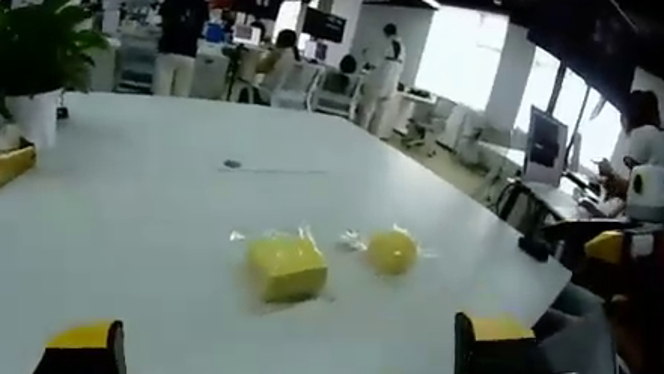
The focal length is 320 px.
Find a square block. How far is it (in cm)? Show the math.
Position in the image: (285, 266)
Edge pixels: (251, 271), (326, 264)
Apparent size = √((326 − 251)² + (271 − 264)²) = 75 px
Real size ≈ 9.3 cm
Depth = focal length × real size / apparent size = 320 × 9.3 / 75 = 39.7 cm
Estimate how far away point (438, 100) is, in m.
4.686
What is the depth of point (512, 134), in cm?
379.9
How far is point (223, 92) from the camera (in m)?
3.423
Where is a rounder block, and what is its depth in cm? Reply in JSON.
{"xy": [392, 251], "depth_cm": 45.9}
